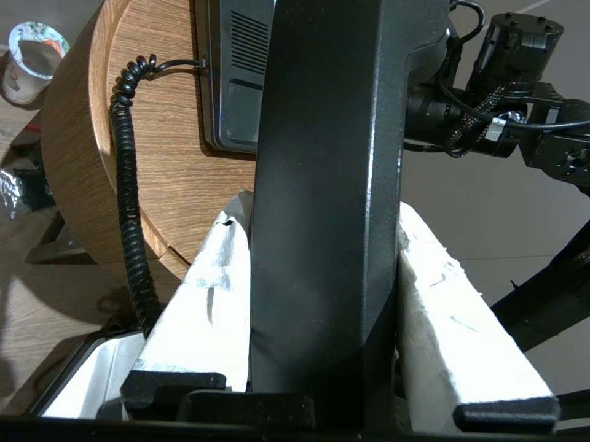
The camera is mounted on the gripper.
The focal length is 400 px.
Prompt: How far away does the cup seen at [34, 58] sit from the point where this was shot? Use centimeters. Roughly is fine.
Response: I'd say 66 centimeters.

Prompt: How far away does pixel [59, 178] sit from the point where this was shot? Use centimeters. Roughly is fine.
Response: I'd say 38 centimeters.

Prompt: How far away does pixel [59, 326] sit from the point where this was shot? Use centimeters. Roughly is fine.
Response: I'd say 78 centimeters.

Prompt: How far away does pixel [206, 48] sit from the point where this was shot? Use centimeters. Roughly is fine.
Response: I'd say 36 centimeters.

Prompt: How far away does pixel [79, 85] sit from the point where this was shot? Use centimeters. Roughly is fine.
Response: I'd say 32 centimeters.

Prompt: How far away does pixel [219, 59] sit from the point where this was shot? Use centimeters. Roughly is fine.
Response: I'd say 35 centimeters.

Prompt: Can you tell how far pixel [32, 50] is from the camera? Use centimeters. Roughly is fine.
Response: Maybe 66 centimeters.

